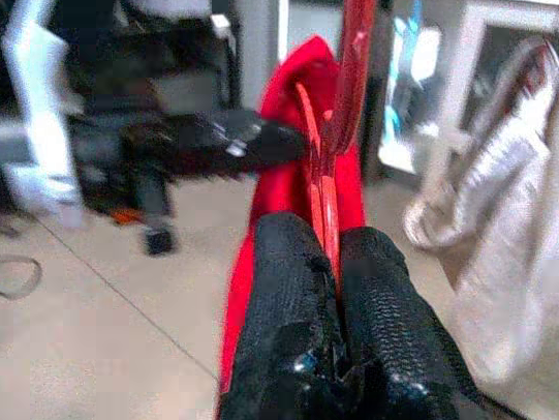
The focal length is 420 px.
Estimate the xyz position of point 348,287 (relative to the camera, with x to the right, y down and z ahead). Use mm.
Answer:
(12, 13, 72)

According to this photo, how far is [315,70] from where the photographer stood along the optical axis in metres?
0.181

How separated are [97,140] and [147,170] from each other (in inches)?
0.90

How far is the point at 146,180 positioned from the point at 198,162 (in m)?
0.024

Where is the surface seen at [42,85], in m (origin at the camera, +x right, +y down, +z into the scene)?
(-0.086, -0.046, 0.155)

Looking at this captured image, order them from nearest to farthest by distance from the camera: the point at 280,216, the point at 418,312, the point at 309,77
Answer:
the point at 418,312, the point at 280,216, the point at 309,77

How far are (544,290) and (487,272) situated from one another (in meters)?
0.111

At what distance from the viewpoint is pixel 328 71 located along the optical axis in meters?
0.178

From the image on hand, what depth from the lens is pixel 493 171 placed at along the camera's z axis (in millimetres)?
569

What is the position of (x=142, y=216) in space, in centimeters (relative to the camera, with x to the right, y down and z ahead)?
(-6.1, 0.3, 18.9)

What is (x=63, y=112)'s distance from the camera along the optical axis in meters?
0.165

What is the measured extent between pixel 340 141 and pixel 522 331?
0.717 metres

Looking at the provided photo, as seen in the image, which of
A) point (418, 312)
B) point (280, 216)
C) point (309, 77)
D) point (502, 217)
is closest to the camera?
point (418, 312)

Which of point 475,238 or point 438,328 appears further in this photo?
point 475,238

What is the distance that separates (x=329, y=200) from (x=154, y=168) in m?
0.111

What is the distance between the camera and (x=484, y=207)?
0.607m

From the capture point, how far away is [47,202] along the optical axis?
17.1 centimetres

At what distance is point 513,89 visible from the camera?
66.5 centimetres

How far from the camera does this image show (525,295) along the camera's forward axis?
2.123 feet

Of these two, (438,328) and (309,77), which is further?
(309,77)

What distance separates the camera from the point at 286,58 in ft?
0.608

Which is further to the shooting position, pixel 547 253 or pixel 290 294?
pixel 547 253

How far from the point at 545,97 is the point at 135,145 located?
56.7 centimetres
